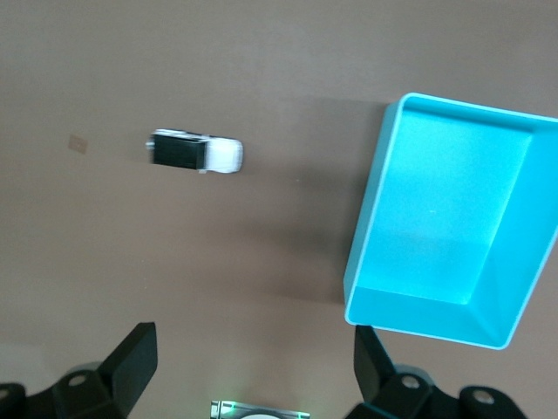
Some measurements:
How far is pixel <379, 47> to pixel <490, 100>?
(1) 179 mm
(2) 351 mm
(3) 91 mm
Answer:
(1) 179 mm
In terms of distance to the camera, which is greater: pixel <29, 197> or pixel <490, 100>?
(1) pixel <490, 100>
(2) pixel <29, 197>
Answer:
(2) pixel <29, 197>
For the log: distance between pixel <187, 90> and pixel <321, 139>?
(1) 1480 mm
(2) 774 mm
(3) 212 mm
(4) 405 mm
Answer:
(3) 212 mm
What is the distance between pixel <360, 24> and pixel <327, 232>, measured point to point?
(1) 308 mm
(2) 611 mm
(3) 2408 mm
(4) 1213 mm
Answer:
(1) 308 mm
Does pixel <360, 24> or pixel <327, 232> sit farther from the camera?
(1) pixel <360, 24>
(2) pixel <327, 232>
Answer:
(2) pixel <327, 232>
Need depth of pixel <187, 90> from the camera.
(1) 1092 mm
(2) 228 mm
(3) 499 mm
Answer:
(3) 499 mm
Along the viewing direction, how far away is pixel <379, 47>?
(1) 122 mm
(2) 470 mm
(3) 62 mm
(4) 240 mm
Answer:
(2) 470 mm
